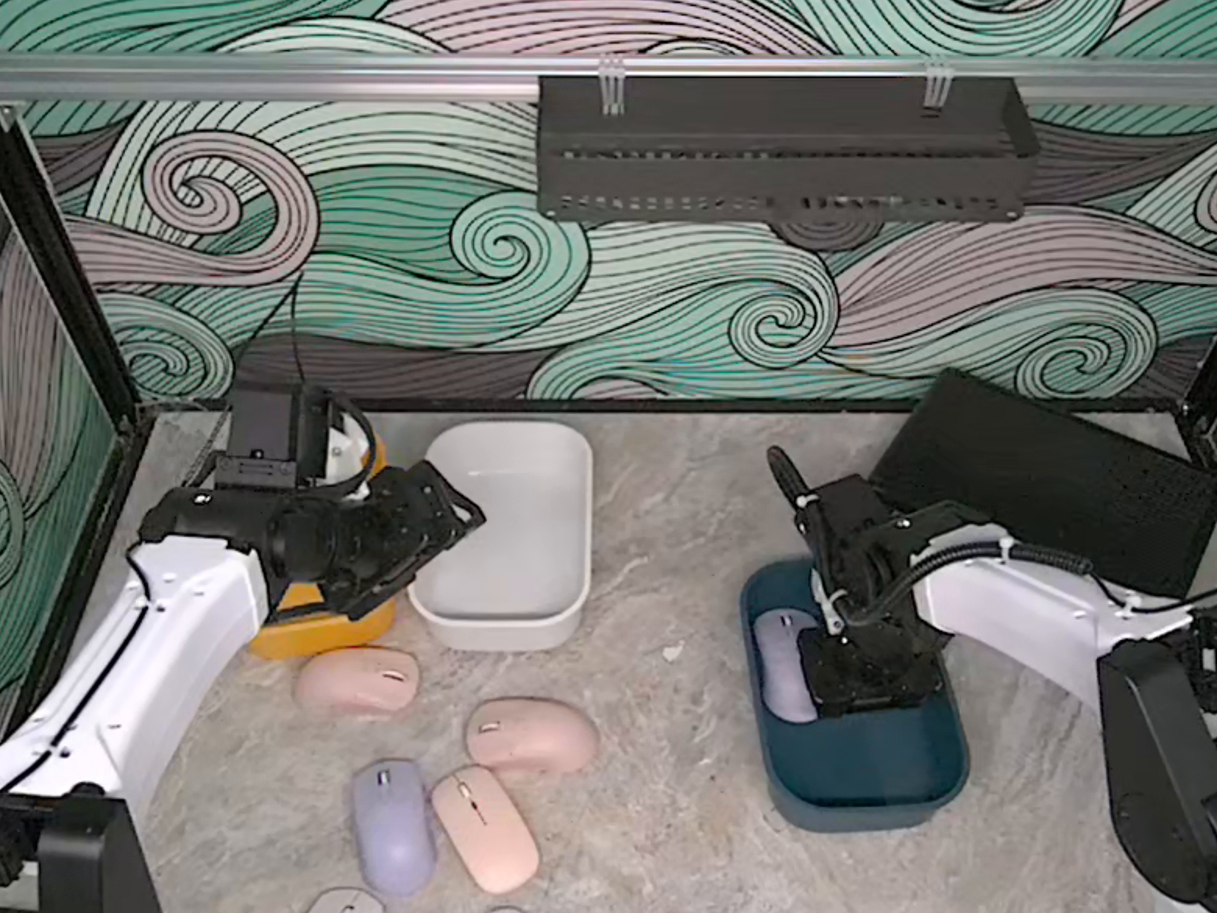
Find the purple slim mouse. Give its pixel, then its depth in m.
(395, 827), 0.909 m
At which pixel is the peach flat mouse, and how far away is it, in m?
(471, 810), 0.915 m
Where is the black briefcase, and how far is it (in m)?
(1057, 467), 1.126 m
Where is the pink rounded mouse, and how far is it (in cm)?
(528, 737), 95.2 cm
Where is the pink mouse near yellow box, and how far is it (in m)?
(333, 679), 1.001 m
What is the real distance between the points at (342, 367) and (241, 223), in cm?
19.0
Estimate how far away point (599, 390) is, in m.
1.259
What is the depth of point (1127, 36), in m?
0.961
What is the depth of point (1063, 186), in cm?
106.8
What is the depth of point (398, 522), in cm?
78.0
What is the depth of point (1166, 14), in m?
0.946
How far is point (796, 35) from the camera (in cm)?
96.3
